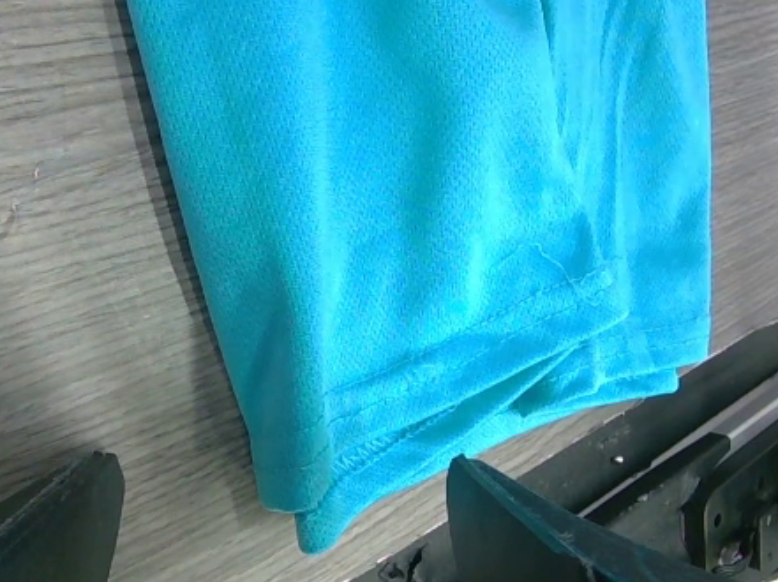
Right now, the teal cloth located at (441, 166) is 3.5 inches from the gripper tips.
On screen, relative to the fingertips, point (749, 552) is lower.
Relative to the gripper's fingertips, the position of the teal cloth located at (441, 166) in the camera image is higher.
